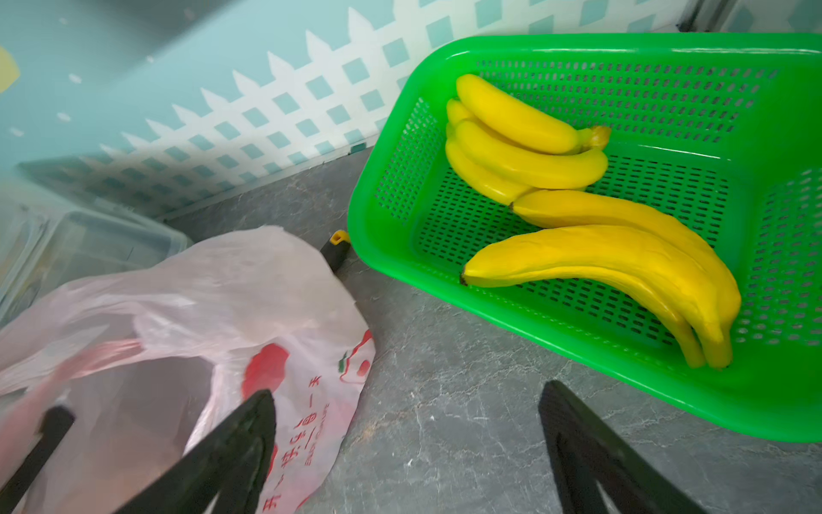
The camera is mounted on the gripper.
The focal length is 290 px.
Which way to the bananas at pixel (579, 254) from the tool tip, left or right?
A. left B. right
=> B
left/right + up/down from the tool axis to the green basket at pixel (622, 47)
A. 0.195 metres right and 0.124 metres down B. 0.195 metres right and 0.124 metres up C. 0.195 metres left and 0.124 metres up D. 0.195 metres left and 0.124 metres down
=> B
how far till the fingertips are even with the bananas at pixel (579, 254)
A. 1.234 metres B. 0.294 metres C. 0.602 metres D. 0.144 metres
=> D
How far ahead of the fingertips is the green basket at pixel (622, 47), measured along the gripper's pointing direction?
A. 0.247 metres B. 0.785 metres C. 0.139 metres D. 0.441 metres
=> A
